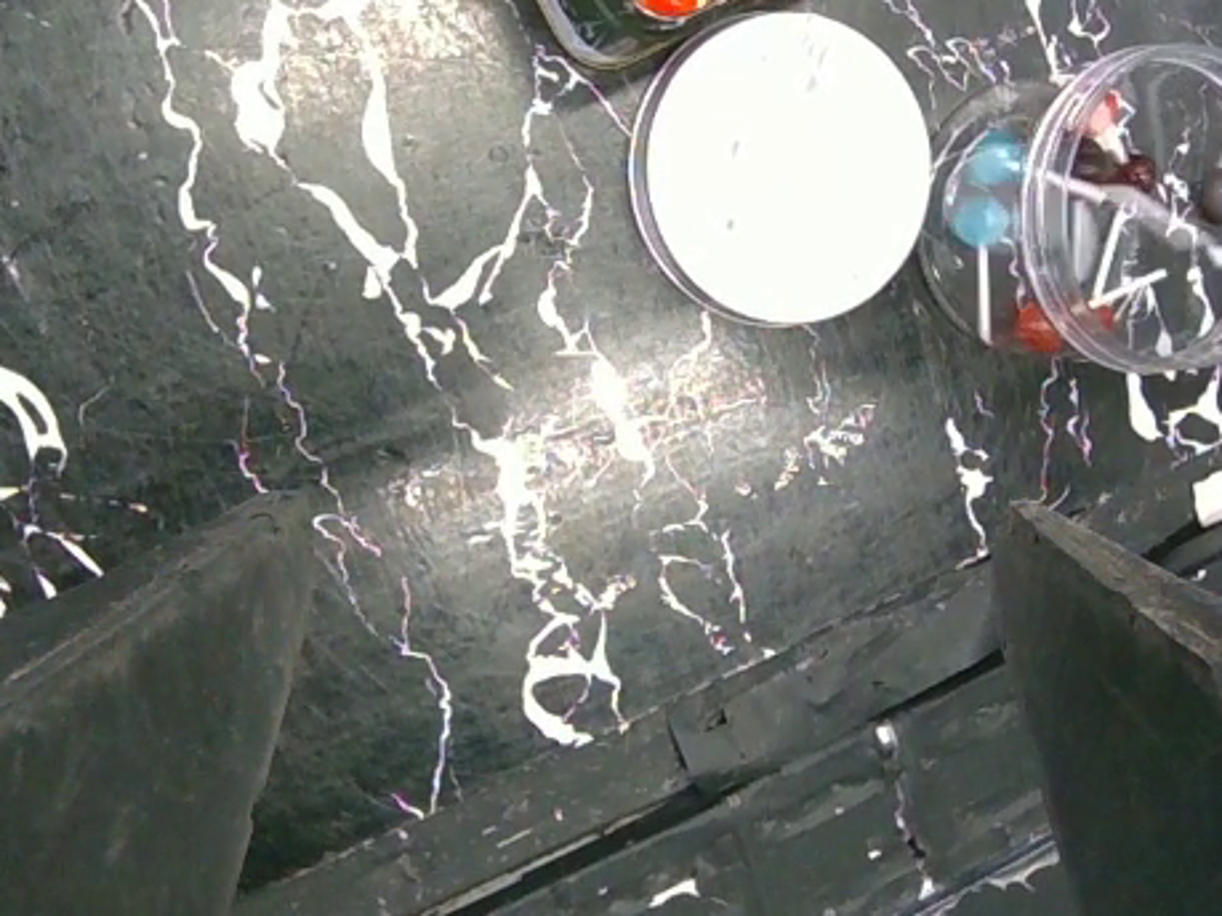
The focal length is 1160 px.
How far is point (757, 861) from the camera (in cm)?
34.0
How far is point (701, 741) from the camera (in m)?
0.330
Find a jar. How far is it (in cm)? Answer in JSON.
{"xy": [1090, 185], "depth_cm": 28.8}
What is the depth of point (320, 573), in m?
0.289
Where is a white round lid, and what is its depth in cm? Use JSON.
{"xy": [784, 139], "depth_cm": 30.5}
